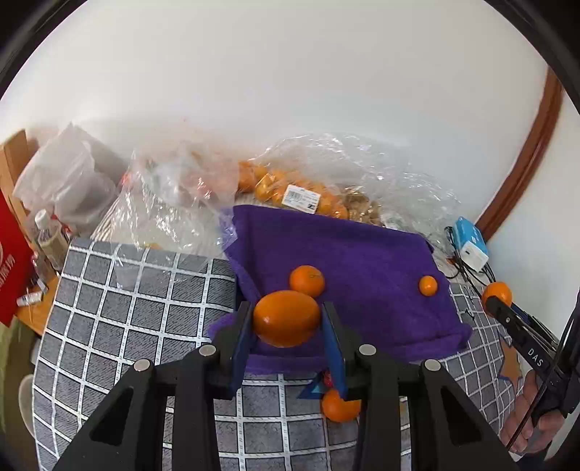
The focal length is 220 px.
Give an estimate of the distance between the purple towel @ (373, 269) and the grey checked cloth @ (103, 324).
1: 0.171 meters
2: 1.761 meters
3: 0.372 meters
4: 0.809 meters
Answer: 3: 0.372 meters
How wide is the oval orange fruit @ (286, 317), so I know how far to open the claw?
1: 0.105 meters
2: 0.034 meters
3: 0.185 meters
4: 0.059 meters
Answer: 2: 0.034 meters
